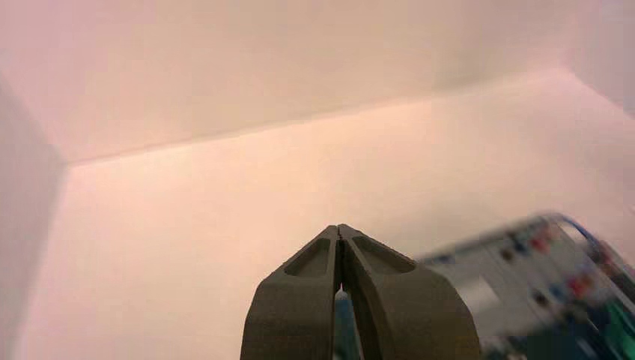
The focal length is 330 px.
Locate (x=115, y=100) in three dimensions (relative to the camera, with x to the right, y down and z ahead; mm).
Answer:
(-338, -137, 541)

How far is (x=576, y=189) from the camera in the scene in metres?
0.570

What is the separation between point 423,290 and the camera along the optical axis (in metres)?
0.078

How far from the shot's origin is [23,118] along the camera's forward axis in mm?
511

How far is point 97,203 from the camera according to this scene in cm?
56.1

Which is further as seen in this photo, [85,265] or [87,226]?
[87,226]

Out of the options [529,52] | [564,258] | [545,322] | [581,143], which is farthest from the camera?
[529,52]

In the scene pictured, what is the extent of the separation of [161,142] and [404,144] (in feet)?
1.566

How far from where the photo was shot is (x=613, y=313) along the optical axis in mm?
353

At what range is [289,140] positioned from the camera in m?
0.655

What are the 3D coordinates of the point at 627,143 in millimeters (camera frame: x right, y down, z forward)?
(621, -78, 642)

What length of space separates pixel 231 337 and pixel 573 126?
0.769 meters

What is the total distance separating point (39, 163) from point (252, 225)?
37.3cm

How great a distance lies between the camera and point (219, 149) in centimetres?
64.1

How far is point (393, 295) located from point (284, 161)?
0.552 meters

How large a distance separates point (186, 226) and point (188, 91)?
233mm

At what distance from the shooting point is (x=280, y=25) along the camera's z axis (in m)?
0.517

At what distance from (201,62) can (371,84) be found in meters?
0.328

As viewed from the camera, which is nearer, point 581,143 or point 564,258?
point 564,258

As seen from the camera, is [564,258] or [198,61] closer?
[564,258]

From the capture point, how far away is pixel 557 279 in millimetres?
377

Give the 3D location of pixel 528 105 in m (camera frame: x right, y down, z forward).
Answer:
(0.475, -0.174, 0.724)

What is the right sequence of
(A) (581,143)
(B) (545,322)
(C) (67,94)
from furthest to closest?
(A) (581,143) → (C) (67,94) → (B) (545,322)
